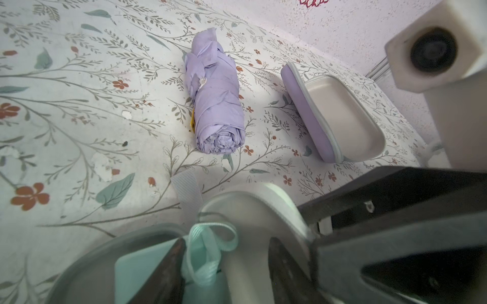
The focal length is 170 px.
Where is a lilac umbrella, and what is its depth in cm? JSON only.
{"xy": [212, 80], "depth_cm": 18.1}
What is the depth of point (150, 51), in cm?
23.3
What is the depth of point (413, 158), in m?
0.406
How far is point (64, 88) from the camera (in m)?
0.160
